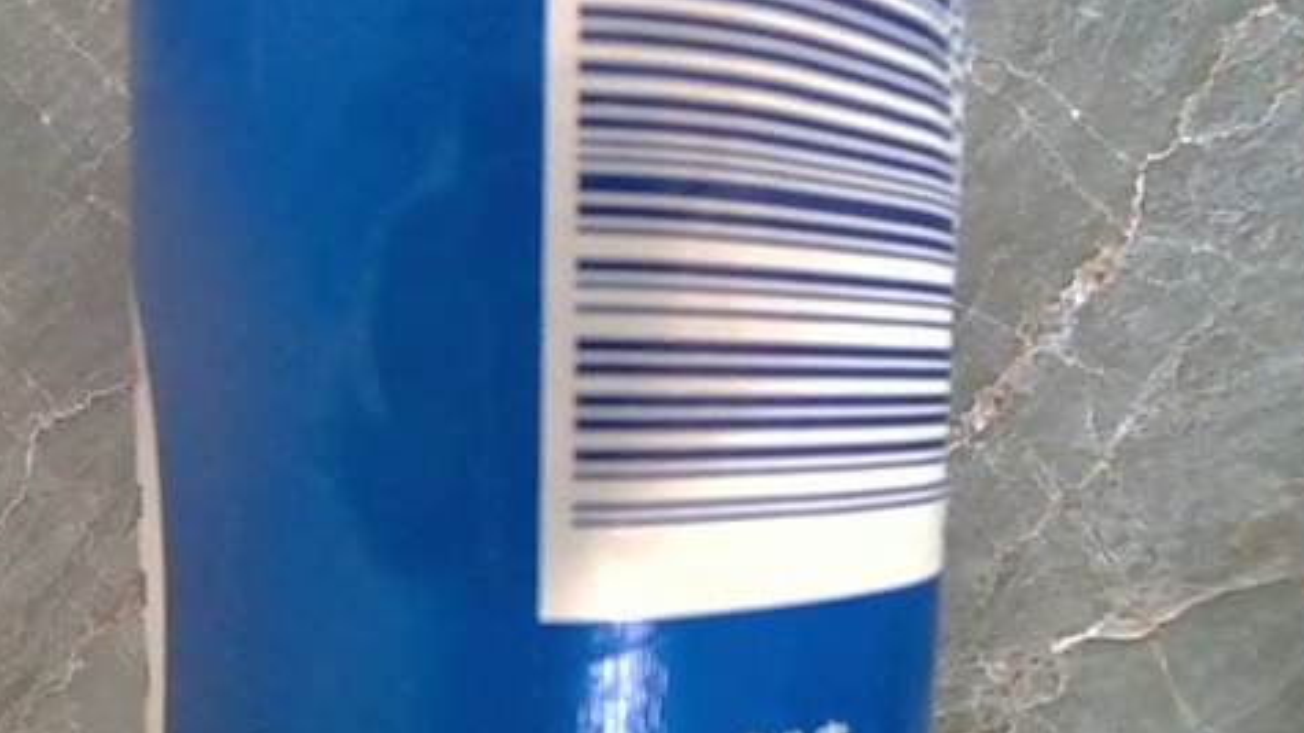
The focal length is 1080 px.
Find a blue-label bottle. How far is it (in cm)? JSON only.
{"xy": [501, 418], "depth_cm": 5.3}
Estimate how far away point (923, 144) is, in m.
0.06
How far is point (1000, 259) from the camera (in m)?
0.11
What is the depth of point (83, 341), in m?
0.13
